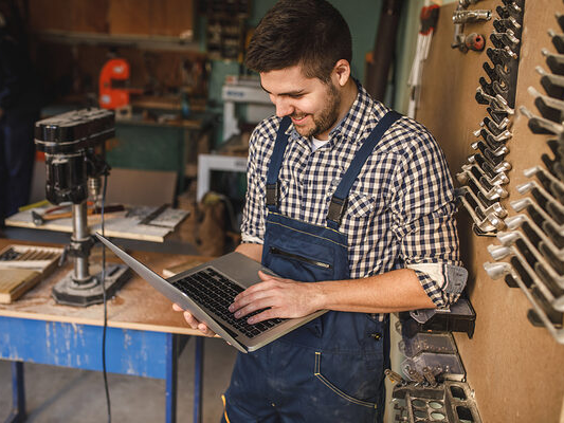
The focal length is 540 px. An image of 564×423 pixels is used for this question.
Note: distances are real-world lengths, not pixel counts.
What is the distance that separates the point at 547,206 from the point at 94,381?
2.72 m

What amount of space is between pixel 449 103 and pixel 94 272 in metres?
1.38

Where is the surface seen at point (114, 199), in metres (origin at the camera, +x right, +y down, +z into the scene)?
(-1.09, -0.08, 3.54)

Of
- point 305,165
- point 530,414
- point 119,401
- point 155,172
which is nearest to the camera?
point 530,414

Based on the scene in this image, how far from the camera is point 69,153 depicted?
173cm

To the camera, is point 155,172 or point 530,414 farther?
point 155,172

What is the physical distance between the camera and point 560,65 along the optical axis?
2.66 feet

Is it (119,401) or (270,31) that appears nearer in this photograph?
(270,31)

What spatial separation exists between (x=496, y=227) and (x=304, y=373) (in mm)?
621

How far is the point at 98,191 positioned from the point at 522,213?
56.0 inches

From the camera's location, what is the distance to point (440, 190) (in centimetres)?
124

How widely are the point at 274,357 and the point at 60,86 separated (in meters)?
5.60

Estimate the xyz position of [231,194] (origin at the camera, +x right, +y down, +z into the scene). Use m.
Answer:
(-0.50, -0.17, 5.39)

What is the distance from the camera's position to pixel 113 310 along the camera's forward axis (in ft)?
6.14

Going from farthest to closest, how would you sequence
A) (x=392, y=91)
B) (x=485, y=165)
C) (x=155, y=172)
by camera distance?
(x=392, y=91) > (x=155, y=172) > (x=485, y=165)

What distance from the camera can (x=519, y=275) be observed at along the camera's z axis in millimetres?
916

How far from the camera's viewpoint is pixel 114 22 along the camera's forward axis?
19.0ft

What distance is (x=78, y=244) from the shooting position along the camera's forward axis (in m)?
1.86

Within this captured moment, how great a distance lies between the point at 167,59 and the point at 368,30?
88.6 inches

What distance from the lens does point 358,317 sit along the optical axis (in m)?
1.38

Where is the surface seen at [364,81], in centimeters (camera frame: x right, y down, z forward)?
(73, -115, 484)

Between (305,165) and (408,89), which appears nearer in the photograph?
(305,165)

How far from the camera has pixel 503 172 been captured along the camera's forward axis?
1.10 meters
